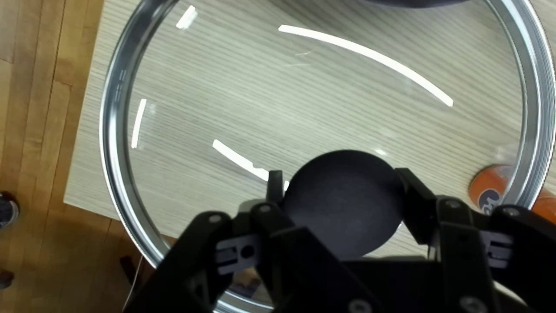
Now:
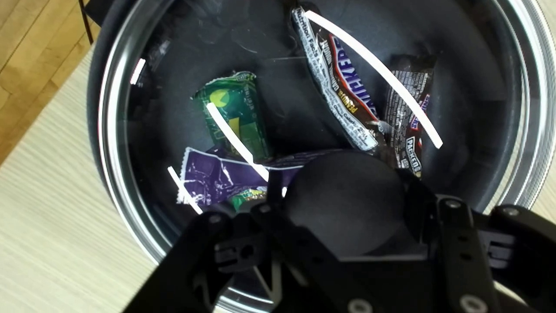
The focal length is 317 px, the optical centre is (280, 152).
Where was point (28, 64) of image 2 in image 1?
[75, 50]
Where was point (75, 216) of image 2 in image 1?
[193, 29]
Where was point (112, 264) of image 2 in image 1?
[245, 80]
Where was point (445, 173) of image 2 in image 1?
out of view
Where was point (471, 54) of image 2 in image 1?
out of view
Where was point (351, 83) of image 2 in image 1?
out of view
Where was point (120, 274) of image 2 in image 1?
[256, 91]
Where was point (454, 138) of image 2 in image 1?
out of view
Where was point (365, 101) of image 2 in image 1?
out of view
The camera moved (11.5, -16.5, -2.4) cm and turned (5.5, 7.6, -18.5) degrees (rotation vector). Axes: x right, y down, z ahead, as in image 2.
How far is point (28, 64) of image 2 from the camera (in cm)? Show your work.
In image 1: (75, 50)
Lens distortion: small
With the camera's turn undone = (75, 50) rotated by (-5.5, -7.6, 18.5) degrees = (62, 5)
Disparity in y = 5 - 64 = -59 px
Pixels from centre = 5 - 152 = -147 px
Depth = (focal length * move down - pixels from centre * move ahead) / disparity = (317 * (-16.5) - (-147) * (-2.4)) / (-59) = (-5230.5 - 352.8) / (-59) = -5583.3 / (-59) = 94.6 cm
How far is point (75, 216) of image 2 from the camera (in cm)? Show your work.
In image 1: (193, 29)
Lens distortion: small
With the camera's turn undone = (193, 29) rotated by (-5.5, -7.6, 18.5) degrees = (190, 31)
Disparity in y = 31 - 216 = -185 px
Pixels from centre = 31 - 152 = -121 px
Depth = (focal length * move down - pixels from centre * move ahead) / disparity = (317 * (-16.5) - (-121) * (-2.4)) / (-185) = (-5230.5 - 290.4) / (-185) = -5520.9 / (-185) = 29.8 cm
